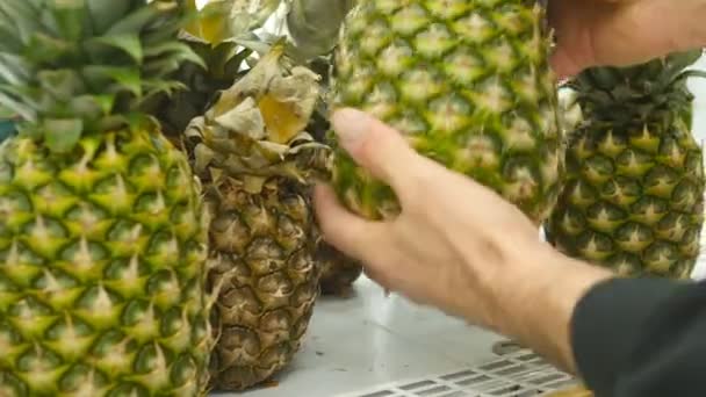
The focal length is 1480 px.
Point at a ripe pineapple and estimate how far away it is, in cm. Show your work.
Position in the image: (259, 218)
Edges: (256, 382), (276, 44)
Apparent size = √((276 - 256)² + (382 - 44)²) = 339 px
Actual size ≈ 23.0 cm
Depth = focal length · actual size / apparent size = 1480 · 23.0 / 339 = 100.4 cm
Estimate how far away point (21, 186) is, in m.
0.841
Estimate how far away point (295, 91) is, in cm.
100.5
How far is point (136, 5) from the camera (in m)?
0.877
